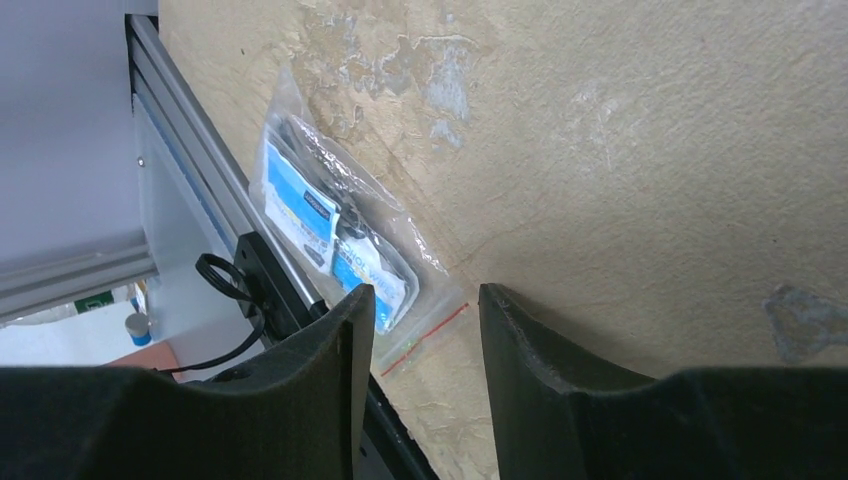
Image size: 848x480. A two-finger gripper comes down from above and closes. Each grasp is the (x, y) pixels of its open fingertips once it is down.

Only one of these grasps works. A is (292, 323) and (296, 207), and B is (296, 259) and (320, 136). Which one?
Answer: B

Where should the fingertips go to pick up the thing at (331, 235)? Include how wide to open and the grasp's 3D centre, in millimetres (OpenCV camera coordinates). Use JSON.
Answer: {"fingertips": [[311, 276], [319, 119]], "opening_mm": 84, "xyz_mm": [-54, -18, 200]}

